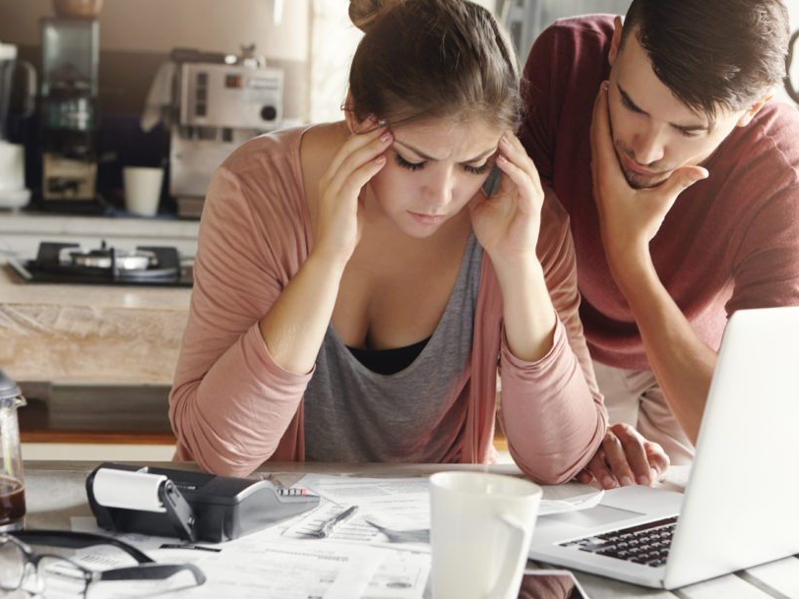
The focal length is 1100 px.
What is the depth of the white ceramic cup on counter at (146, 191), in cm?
369.1
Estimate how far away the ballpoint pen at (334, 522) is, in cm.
103.2
